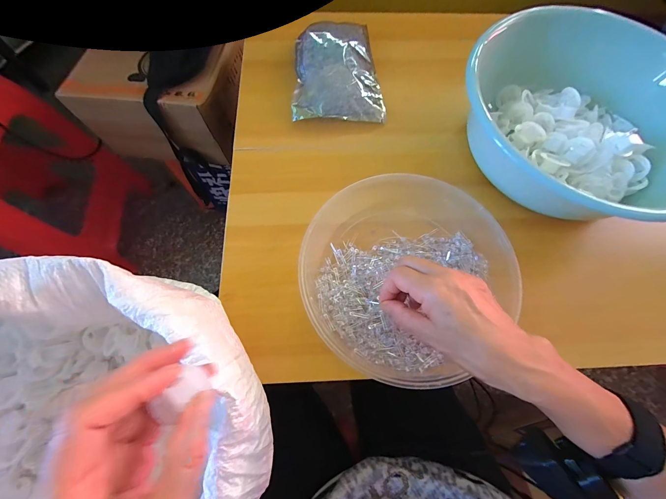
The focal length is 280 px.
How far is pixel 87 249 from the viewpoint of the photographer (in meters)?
0.661

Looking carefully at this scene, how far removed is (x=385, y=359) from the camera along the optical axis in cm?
29.1

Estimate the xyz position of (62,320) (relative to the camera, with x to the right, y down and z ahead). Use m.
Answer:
(-0.218, 0.058, 0.227)

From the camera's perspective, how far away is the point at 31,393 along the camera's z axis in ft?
1.022

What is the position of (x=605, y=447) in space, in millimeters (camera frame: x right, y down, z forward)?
(199, 144, 204)

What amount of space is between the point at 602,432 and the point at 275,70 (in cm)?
52.5

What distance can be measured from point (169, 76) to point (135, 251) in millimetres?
583

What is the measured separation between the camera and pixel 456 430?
451 mm

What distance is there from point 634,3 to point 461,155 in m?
0.797

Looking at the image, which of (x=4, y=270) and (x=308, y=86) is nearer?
(x=4, y=270)

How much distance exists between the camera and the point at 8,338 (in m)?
0.312

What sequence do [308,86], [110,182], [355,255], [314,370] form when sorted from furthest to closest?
[110,182] → [308,86] → [355,255] → [314,370]

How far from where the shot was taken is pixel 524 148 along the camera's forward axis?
1.172 ft

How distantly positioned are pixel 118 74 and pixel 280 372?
1.994ft

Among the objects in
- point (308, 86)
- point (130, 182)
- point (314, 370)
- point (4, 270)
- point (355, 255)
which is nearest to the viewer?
point (4, 270)

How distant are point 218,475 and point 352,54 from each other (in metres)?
0.517

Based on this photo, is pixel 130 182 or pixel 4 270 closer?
pixel 4 270

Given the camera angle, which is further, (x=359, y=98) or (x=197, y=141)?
(x=197, y=141)

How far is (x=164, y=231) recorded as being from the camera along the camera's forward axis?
0.907 m

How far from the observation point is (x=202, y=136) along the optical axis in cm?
54.0

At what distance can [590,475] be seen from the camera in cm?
20.7

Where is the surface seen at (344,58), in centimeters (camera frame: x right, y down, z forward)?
(1.7, -28.2, 41.5)

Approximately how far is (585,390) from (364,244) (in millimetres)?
243
